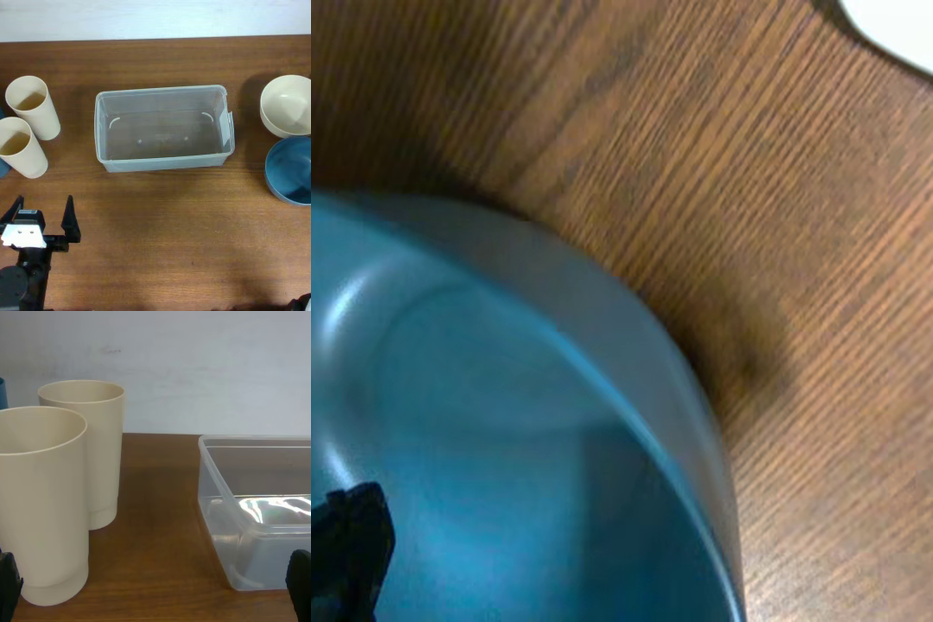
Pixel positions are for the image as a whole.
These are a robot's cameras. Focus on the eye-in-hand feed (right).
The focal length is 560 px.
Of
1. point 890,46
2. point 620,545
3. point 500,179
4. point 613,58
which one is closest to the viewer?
point 890,46

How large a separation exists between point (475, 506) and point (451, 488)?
10mm

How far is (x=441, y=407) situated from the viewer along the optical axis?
0.602 ft

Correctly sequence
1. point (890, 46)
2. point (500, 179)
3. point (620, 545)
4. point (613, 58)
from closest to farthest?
point (890, 46) < point (613, 58) < point (500, 179) < point (620, 545)

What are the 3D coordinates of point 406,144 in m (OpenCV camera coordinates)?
(-0.058, -0.045, 0.157)

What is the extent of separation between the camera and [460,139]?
0.151 meters

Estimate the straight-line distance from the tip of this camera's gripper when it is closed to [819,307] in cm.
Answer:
6.8

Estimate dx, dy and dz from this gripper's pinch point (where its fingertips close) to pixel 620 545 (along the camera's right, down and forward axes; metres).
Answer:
(-0.007, 0.039, 0.082)

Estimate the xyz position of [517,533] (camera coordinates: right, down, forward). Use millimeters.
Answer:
(-35, 74, 191)

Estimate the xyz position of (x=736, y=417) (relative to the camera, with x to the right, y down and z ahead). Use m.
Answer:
(0.032, 0.029, 0.154)

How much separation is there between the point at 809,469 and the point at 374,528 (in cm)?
11.0

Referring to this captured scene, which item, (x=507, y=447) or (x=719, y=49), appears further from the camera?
(x=507, y=447)

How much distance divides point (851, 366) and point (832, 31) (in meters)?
0.078

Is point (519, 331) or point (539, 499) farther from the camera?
point (539, 499)

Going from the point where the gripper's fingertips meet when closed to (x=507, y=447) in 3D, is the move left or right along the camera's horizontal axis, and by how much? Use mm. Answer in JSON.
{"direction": "left", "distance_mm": 43}

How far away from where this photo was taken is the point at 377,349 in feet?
0.595

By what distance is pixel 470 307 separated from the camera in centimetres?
16.5

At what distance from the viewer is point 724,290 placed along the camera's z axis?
0.465 feet

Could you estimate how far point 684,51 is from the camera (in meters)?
0.124

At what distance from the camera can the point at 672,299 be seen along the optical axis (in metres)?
0.147

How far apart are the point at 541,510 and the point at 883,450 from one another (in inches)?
4.27

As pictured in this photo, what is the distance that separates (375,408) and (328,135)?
0.281ft

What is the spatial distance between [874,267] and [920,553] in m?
0.086

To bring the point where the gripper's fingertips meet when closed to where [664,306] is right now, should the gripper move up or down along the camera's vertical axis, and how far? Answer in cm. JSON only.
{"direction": "up", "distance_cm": 3.6}

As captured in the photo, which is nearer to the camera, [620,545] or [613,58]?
[613,58]

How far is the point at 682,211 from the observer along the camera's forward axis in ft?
0.452

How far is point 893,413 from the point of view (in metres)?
0.139
